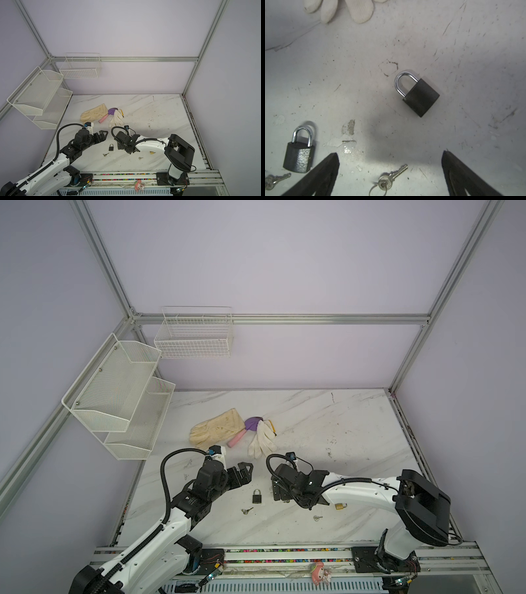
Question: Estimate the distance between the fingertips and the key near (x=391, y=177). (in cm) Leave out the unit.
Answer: 5.5

